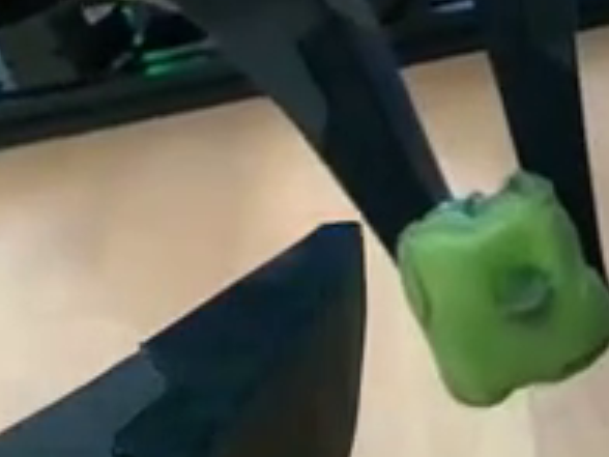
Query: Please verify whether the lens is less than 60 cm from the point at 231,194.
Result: Yes
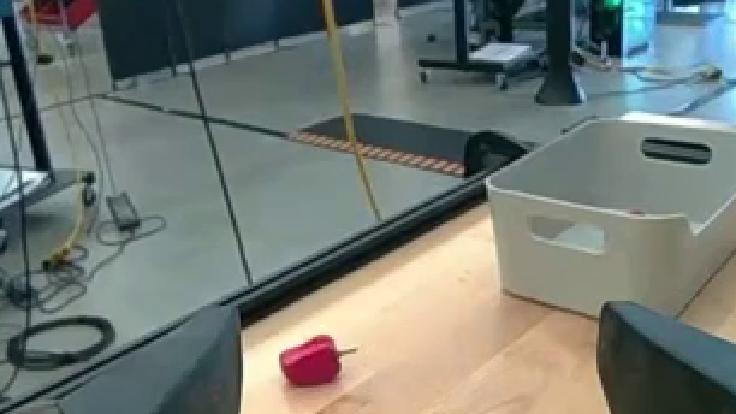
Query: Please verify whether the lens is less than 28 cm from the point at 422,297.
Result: No
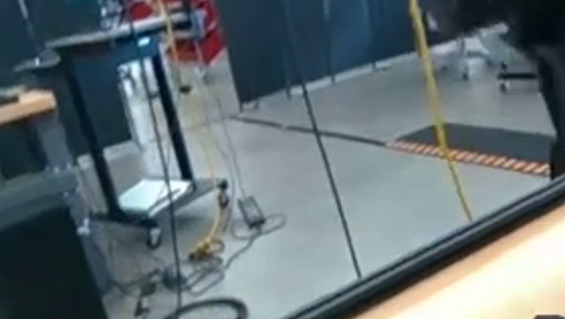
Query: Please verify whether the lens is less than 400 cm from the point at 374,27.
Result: No
